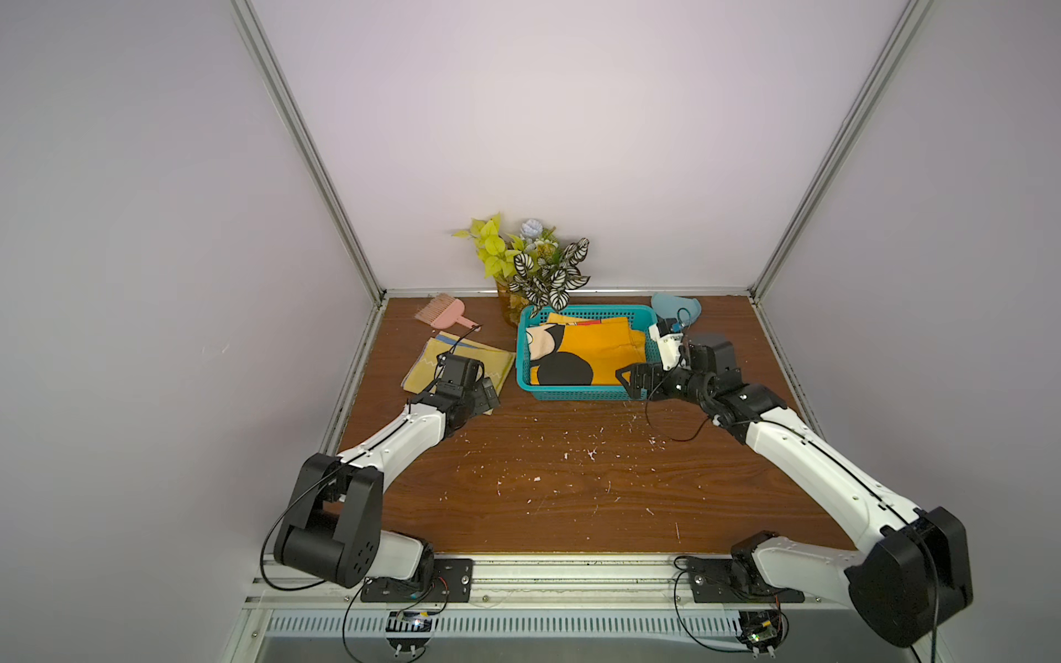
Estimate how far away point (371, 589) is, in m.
0.74
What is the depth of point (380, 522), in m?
0.47
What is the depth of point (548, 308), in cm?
93.1
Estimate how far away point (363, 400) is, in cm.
101.2
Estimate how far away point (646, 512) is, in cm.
82.6
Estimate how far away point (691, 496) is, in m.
0.85
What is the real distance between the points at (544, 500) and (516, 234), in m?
0.62
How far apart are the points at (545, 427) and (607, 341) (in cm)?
27.3
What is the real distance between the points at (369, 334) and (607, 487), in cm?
80.2
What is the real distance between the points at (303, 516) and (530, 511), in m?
0.49
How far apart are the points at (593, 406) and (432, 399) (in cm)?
45.1
